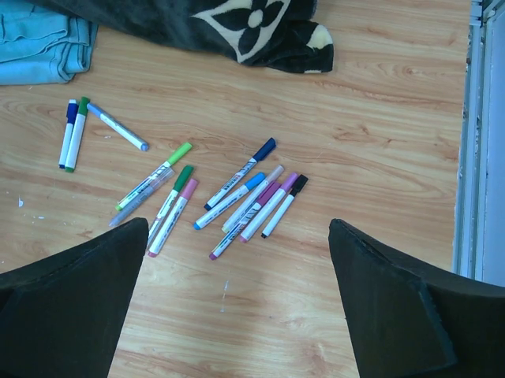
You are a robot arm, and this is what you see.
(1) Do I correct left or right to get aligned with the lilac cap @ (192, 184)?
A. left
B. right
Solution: A.
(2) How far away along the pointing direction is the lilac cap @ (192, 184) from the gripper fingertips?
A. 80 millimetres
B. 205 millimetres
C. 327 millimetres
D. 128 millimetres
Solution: B.
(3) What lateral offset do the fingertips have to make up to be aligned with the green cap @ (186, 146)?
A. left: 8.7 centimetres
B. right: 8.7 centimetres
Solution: A.
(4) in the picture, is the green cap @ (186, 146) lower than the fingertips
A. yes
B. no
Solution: B.
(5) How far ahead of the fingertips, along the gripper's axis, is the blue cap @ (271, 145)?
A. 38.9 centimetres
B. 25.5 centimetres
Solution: B.
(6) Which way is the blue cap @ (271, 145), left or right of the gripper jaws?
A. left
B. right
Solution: B.
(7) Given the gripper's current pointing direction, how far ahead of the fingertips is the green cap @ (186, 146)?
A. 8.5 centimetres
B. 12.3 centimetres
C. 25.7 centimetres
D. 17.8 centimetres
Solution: C.
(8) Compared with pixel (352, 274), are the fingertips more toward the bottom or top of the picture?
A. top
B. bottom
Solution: A.
